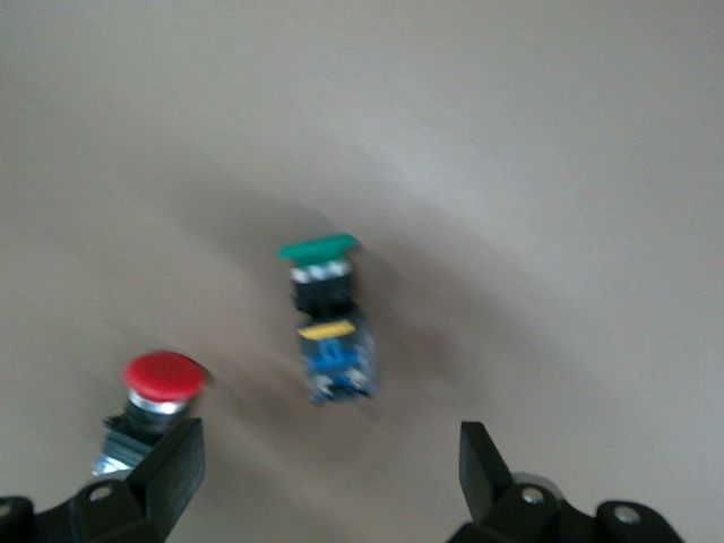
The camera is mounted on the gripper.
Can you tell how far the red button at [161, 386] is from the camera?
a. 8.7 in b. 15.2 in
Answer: a.
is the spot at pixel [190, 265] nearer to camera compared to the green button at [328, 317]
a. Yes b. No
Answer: b.
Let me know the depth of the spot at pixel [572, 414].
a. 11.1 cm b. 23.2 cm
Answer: b.
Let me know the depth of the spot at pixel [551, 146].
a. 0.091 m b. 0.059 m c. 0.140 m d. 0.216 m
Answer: d.
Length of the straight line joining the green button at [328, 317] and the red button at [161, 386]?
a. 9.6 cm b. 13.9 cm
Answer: a.
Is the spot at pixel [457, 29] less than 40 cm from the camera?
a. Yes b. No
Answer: a.
